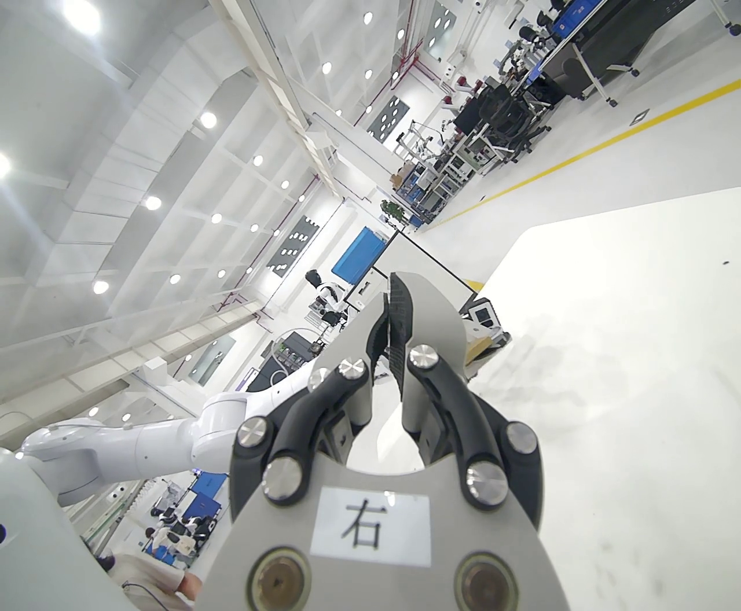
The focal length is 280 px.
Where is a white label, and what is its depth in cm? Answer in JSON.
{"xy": [359, 525], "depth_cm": 5.5}
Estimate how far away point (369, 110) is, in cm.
631.1
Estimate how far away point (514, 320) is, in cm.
45.0
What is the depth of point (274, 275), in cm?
635.5
